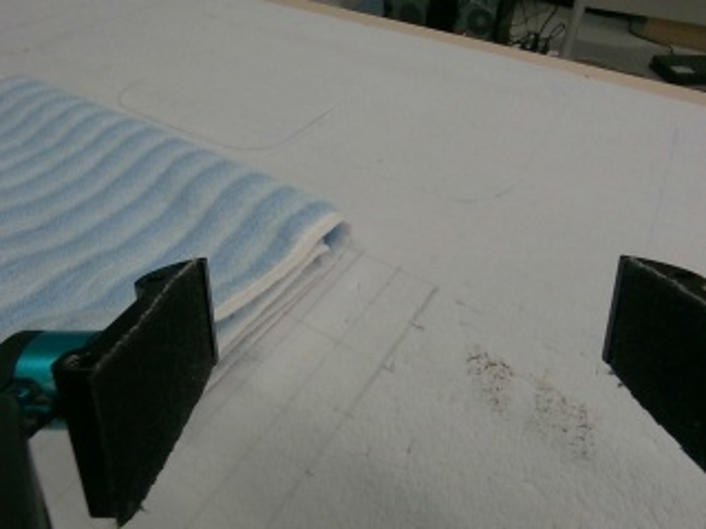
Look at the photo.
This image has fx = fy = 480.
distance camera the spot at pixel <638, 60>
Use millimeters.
2000 mm
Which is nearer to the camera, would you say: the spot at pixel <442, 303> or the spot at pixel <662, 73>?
the spot at pixel <442, 303>
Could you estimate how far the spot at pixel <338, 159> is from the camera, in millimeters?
281 mm
